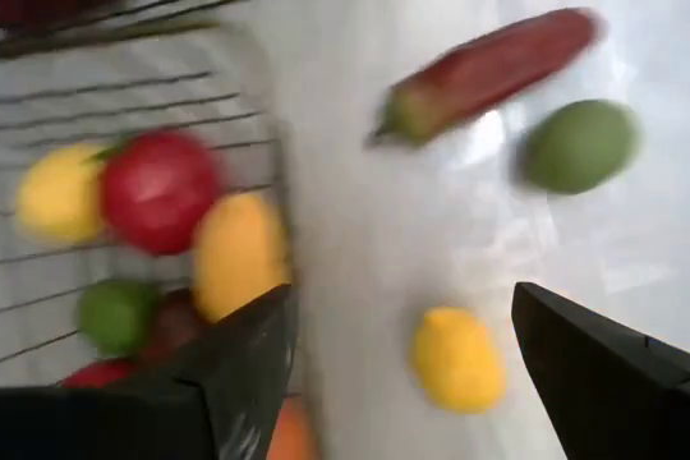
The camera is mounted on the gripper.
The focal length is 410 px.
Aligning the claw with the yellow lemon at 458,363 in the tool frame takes 4.6 centimeters right and 10.1 centimeters down.
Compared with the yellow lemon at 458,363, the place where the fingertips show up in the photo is higher.
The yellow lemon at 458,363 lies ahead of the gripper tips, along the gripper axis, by 10.3 centimeters.
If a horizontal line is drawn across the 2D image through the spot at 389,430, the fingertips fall above it.
